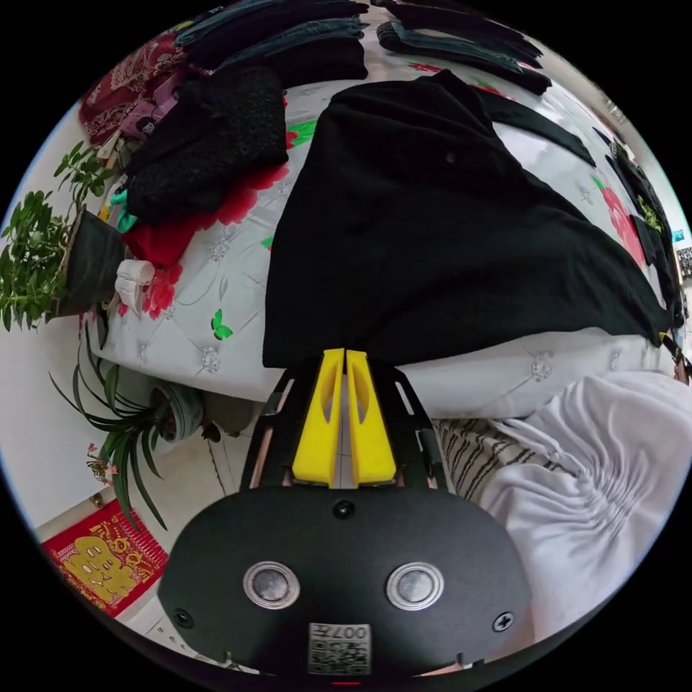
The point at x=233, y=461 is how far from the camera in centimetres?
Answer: ~133.7 cm
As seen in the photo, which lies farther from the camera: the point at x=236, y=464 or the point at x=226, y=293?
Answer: the point at x=236, y=464
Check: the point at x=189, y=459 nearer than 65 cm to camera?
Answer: no
